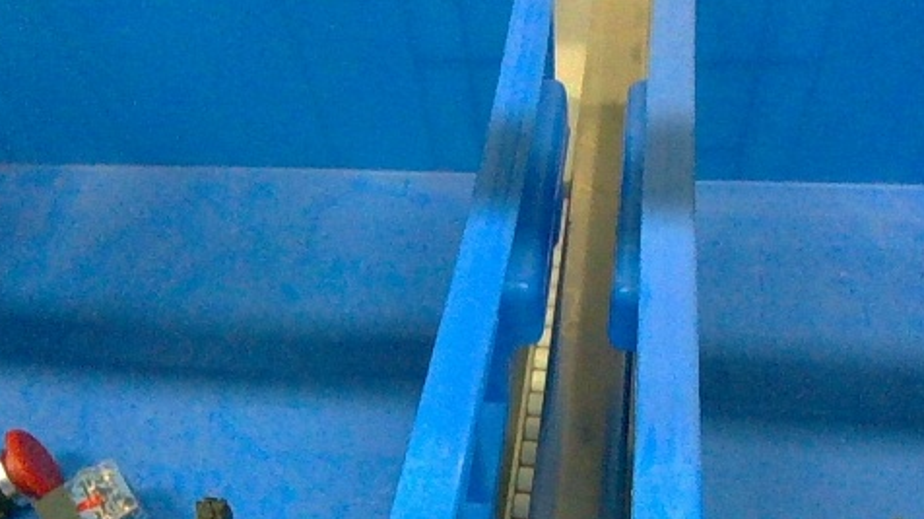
[request] Let's figure out how wide the red cap is. Use a full sentence.
[reply] The real-world width of the red cap is close to 0.023 m.
[request] What's the range from the camera to the red cap? Use a full sentence.
[reply] Relative to the camera, the red cap sits at a depth of 0.350 m.
[request] Work out how long the red cap is. Use a full sentence.
[reply] From one end to the other, the red cap is roughly 0.034 m.
